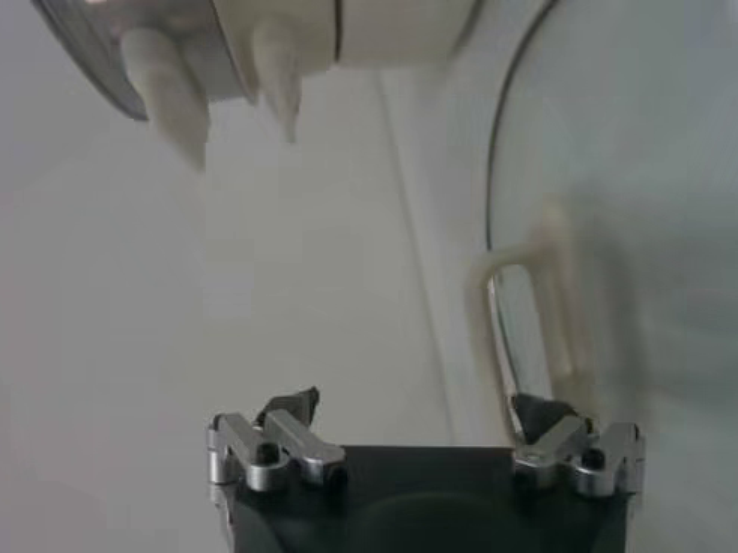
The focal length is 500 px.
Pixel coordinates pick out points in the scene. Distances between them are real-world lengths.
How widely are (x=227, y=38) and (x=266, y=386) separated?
0.43 metres

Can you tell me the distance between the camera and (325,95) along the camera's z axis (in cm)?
59.9

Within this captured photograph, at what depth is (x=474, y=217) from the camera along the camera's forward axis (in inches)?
15.01

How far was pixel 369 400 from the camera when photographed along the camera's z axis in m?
0.60

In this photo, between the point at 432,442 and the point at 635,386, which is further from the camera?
the point at 432,442

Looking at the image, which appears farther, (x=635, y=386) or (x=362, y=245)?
(x=362, y=245)

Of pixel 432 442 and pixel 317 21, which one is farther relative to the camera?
pixel 432 442

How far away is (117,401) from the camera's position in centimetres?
58.1

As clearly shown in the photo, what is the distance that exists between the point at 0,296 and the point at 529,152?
593 mm

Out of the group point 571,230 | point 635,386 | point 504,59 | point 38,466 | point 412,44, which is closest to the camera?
point 635,386

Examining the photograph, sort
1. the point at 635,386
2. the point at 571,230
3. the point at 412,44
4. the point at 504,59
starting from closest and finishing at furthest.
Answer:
the point at 635,386 < the point at 571,230 < the point at 504,59 < the point at 412,44

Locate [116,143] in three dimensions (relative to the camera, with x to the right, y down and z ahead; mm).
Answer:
(-287, -152, 579)

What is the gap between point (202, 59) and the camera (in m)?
0.26

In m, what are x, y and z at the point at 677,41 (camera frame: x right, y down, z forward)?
(0.102, -0.078, 0.157)

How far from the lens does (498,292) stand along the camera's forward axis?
14.01 inches

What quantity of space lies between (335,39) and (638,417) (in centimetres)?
25.2

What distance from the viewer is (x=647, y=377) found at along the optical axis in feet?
0.69

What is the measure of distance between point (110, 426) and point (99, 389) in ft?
0.14

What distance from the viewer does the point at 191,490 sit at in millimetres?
587

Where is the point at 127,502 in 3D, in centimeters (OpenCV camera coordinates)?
(-27.9, 26.1, 58.2)

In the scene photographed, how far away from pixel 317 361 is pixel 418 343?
12.3cm

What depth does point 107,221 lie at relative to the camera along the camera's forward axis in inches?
22.84

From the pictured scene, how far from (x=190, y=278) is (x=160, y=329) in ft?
0.22
